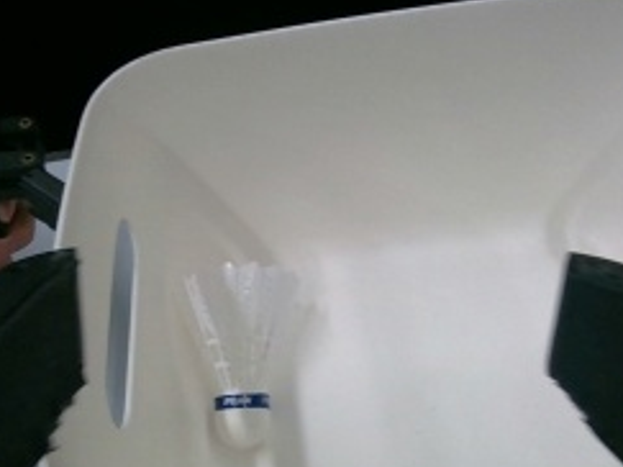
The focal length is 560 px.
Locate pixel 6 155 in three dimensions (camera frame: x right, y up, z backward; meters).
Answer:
(-0.126, 0.032, -0.219)

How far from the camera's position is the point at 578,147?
29.8 centimetres

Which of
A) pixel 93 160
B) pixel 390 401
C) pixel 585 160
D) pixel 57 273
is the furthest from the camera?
pixel 585 160

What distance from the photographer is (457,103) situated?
10.44 inches

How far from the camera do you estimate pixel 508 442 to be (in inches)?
10.33

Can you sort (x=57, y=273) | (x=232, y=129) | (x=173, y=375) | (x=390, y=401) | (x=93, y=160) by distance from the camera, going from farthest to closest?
(x=390, y=401) > (x=232, y=129) > (x=173, y=375) > (x=93, y=160) > (x=57, y=273)

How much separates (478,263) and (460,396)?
0.08 metres

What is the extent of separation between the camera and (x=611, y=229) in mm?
313

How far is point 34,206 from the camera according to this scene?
220 mm

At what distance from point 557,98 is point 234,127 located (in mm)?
153

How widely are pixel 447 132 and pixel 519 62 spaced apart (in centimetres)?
4.3

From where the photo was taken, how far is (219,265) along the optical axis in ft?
0.94

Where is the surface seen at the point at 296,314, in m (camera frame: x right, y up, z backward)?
(-0.009, -0.044, -0.306)

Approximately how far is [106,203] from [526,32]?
0.19 metres

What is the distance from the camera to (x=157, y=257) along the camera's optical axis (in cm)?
23.5

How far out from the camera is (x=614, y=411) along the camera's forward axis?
0.08 meters

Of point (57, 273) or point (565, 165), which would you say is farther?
point (565, 165)

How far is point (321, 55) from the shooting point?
0.756 feet

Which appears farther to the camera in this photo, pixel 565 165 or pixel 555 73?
pixel 565 165

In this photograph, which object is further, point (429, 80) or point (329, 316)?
point (329, 316)

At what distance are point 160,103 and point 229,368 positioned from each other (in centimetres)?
12.0

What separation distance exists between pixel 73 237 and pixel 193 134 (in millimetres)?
89

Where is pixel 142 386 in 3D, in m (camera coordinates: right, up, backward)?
(-0.062, -0.056, -0.200)
